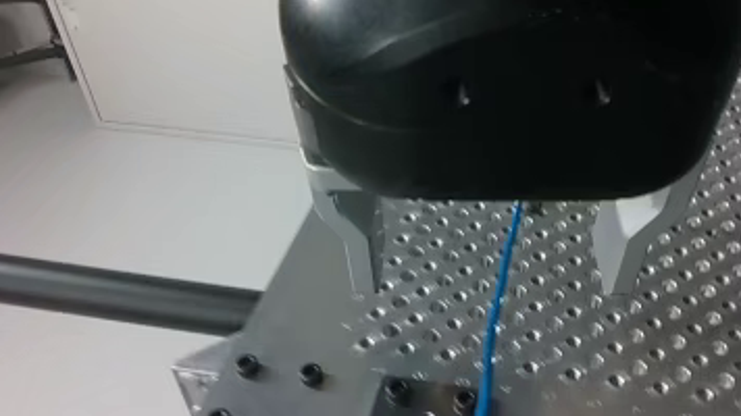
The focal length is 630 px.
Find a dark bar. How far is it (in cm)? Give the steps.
Position in the image: (111, 292)
Endpoints: (122, 322), (129, 272)
Span in the image = √((129 - 122)² + (322 - 272)²) = 50 px
Real span ≈ 2.9 cm
Depth = focal length × real span / span in the image = 630 × 2.9 / 50 = 36.5 cm
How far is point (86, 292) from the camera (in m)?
0.376
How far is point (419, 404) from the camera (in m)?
0.279
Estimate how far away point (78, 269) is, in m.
0.382
